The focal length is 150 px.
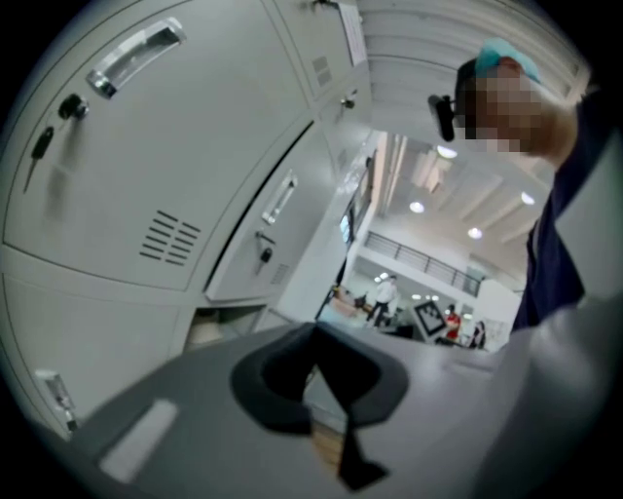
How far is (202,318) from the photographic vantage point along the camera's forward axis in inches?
15.18

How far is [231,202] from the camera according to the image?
0.204 meters

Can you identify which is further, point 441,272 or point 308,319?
point 441,272

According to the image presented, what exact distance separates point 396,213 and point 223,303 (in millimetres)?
6963

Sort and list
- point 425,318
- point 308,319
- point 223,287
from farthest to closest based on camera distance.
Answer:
point 308,319
point 223,287
point 425,318

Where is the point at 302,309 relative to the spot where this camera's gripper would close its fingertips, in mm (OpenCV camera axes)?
(-50, 186, 463)

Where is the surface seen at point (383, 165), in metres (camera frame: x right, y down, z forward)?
(2.057, -2.505, 3.678)

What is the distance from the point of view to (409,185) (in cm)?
437.9

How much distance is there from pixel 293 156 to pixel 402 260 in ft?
20.728

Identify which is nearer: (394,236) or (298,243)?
(298,243)

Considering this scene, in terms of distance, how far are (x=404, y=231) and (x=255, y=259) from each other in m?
6.660

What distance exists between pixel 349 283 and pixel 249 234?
19.609 ft

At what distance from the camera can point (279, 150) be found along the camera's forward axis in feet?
0.776

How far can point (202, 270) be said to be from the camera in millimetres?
203

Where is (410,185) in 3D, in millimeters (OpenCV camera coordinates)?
(3439, -2299, 4347)

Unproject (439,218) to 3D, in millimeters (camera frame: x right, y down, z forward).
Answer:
(5371, -1361, 4986)

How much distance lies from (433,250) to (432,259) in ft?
1.187

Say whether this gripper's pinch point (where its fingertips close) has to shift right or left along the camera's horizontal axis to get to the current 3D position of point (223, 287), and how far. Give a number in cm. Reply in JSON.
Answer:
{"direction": "left", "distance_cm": 16.0}

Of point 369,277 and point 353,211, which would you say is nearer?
point 353,211

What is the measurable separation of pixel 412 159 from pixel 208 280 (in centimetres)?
535.2

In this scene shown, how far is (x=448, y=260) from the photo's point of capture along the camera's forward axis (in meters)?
4.662

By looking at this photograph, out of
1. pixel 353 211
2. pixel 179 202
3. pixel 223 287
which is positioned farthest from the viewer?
pixel 353 211

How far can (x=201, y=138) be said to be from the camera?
126mm

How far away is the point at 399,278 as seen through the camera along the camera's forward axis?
207.48 inches

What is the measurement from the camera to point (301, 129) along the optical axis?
25.0cm

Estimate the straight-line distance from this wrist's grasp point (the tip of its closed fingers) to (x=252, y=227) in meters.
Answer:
0.192

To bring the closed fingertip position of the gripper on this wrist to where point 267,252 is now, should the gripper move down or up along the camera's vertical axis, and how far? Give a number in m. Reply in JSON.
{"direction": "up", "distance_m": 0.050}
